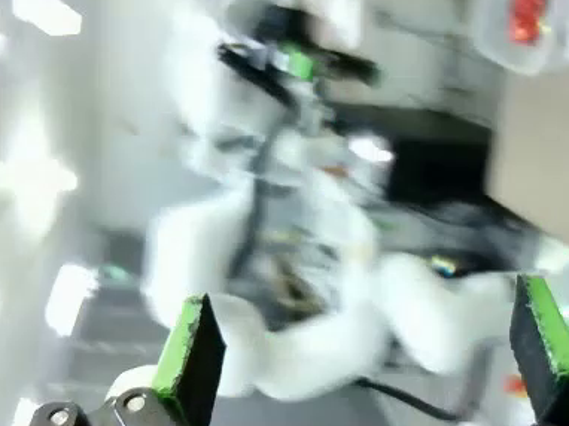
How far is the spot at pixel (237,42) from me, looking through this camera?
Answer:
Roughly 61.7 cm
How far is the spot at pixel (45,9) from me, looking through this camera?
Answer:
Roughly 347.0 cm
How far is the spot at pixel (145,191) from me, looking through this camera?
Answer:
Roughly 540.2 cm
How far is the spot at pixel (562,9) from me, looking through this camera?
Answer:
Roughly 74.9 cm
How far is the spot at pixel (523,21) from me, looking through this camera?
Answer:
Roughly 85.3 cm
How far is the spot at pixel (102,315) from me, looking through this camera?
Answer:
Roughly 487.1 cm
